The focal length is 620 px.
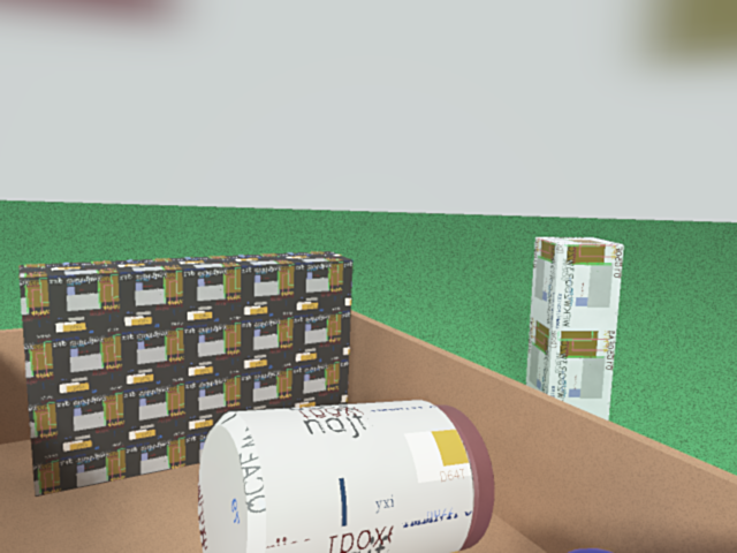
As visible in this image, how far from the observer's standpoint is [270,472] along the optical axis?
273 mm

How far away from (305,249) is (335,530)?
6.888 feet

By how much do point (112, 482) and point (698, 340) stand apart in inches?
39.52

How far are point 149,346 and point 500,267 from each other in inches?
61.23

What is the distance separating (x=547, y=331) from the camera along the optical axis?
0.67m

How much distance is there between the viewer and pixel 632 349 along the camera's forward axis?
105.0 centimetres

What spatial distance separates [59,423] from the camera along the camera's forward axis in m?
0.53

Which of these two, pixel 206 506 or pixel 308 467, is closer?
pixel 308 467

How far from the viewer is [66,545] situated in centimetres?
46.5

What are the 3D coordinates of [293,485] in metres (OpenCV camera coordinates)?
(-0.034, 0.093, 0.275)

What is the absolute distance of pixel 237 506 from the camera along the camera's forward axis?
278mm

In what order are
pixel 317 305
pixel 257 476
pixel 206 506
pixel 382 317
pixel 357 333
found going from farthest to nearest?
pixel 382 317 > pixel 357 333 > pixel 317 305 > pixel 206 506 > pixel 257 476

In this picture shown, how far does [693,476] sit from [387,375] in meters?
0.35

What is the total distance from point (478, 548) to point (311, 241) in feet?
7.30

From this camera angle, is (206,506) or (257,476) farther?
(206,506)

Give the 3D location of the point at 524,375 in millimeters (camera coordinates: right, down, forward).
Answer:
(228, 144, 902)

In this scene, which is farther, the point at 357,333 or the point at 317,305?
the point at 357,333

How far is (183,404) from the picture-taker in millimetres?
581

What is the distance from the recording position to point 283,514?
0.27 metres

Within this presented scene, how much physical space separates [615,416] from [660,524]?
0.39 meters

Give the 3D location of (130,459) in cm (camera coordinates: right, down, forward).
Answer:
(-21.8, 16.7, 56.7)

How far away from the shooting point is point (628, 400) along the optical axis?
2.648 ft

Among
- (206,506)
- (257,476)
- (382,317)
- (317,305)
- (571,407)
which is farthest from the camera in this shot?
(382,317)
